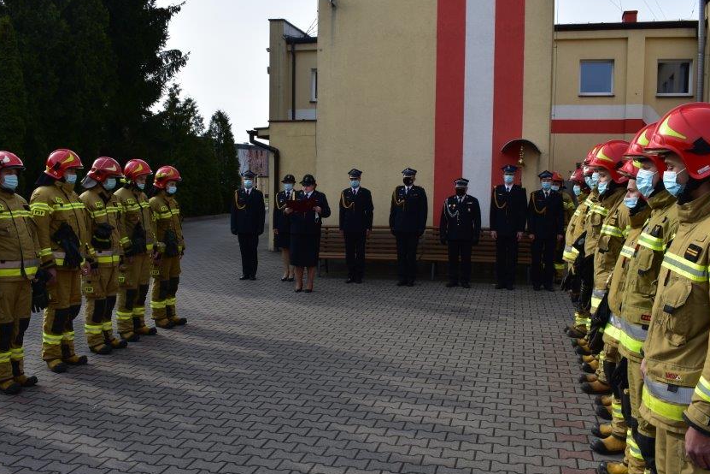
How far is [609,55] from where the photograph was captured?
75.8 ft

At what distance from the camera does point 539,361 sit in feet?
25.5

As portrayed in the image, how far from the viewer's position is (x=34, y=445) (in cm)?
511

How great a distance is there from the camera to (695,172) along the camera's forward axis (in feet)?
9.86

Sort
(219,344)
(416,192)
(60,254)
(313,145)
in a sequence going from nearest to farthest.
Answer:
(60,254) < (219,344) < (416,192) < (313,145)

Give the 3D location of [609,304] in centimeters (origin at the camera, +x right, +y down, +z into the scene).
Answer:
(177, 47, 462)

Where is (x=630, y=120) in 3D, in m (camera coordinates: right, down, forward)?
(9.43, -4.00, 22.91)

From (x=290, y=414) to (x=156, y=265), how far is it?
4544 mm

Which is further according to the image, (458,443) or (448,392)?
(448,392)

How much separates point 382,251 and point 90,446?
10400mm

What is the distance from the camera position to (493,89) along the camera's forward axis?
587 inches

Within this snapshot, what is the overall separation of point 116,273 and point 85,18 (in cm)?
1938

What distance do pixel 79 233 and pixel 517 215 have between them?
28.8 ft

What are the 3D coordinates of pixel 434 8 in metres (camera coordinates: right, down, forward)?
(1.81, -5.21, 15.21)

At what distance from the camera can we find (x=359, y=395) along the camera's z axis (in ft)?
20.9

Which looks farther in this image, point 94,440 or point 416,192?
point 416,192

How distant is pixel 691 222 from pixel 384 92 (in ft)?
42.2

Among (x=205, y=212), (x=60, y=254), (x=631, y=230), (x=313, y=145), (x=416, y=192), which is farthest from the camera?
(x=205, y=212)

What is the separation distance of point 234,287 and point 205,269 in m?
3.54

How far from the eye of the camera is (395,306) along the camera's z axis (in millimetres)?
11380

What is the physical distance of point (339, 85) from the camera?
51.6ft

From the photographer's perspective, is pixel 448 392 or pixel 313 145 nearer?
pixel 448 392

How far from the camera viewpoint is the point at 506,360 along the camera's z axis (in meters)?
7.78
